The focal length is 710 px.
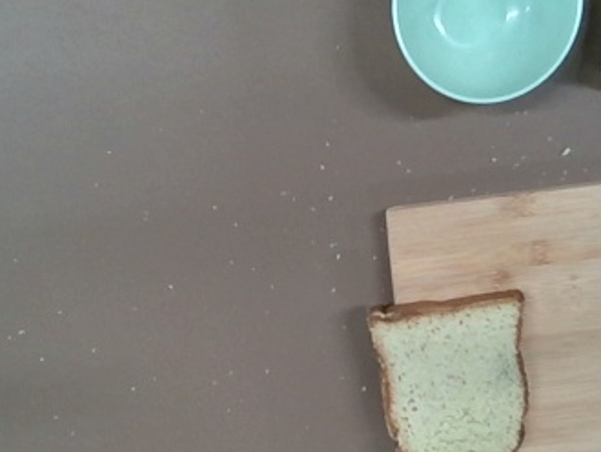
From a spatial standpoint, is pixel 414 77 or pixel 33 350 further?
pixel 33 350

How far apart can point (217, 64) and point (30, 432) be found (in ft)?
1.097

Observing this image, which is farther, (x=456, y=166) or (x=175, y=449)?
(x=175, y=449)

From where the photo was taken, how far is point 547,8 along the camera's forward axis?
0.465m

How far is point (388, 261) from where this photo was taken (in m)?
0.536

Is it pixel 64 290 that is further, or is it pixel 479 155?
pixel 64 290

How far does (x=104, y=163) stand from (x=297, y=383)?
0.737 ft

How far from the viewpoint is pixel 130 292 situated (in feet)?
1.802

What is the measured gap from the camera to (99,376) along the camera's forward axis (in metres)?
0.563

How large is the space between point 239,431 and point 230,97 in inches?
10.37

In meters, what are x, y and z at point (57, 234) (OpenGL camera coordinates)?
(-0.185, -0.007, -0.544)

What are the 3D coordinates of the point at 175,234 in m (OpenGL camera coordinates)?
(-0.094, -0.007, -0.539)

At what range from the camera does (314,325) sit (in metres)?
0.548

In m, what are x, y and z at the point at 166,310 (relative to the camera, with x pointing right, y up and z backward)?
(-0.104, -0.067, -0.551)

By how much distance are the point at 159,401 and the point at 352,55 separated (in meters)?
0.308

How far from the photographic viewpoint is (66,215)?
1.775 ft

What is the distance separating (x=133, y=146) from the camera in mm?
529

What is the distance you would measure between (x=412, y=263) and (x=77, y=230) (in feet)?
0.835

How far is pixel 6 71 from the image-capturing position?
0.524 meters

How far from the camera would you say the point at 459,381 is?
516 millimetres

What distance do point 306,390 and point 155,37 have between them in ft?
0.950
